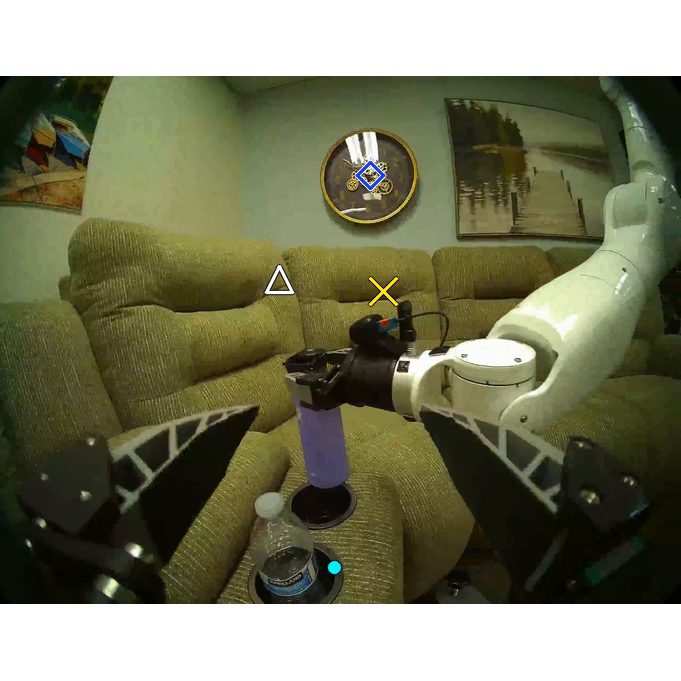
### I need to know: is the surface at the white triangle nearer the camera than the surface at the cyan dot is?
No.

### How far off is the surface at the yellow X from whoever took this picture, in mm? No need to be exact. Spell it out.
One thousand one hundred ninety-one millimetres.

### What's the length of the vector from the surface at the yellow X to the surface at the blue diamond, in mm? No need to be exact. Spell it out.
Eight hundred sixty-six millimetres.

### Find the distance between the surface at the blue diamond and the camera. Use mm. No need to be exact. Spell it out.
One thousand five hundred thirty-four millimetres.

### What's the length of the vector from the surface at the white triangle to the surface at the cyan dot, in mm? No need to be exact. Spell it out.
Nine hundred eighteen millimetres.

